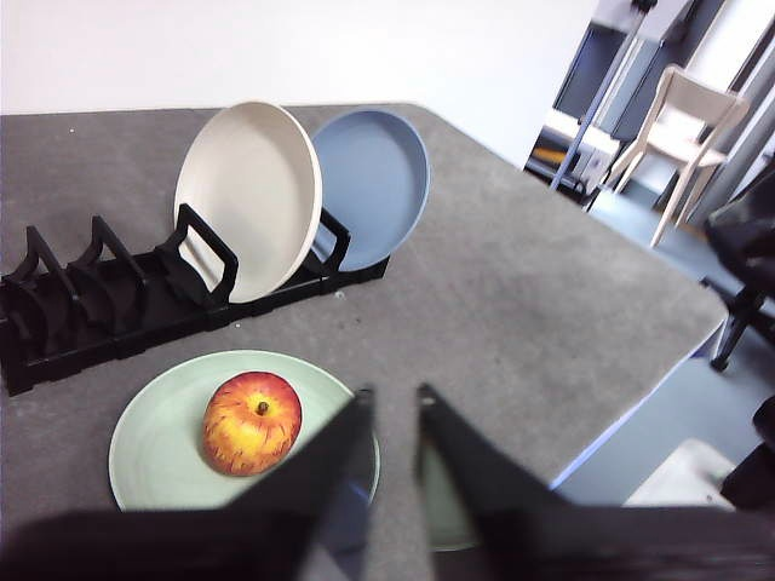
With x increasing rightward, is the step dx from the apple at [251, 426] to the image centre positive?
yes
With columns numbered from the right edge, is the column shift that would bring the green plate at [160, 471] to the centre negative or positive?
negative
